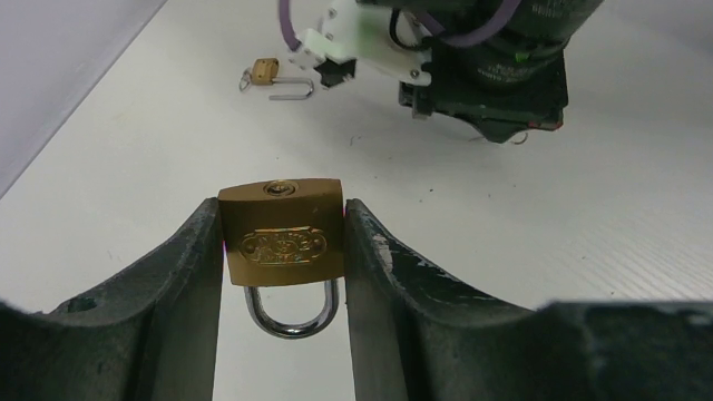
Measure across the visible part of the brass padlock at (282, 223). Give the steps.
Actual size ≈ 3.2 cm
Edges: (278, 180), (289, 284)
Size in pixels = √((289 − 278)² + (284 − 180)²) = 105 px
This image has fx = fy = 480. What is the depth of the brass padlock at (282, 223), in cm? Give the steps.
Depth = focal length × actual size ÷ size in pixels = 480 × 3.2 ÷ 105 = 14.6 cm
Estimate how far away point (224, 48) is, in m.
0.61
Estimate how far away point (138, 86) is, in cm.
65.5
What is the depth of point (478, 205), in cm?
39.5
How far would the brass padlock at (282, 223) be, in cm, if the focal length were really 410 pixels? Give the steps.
Depth = focal length × actual size ÷ size in pixels = 410 × 3.2 ÷ 105 = 12.5 cm
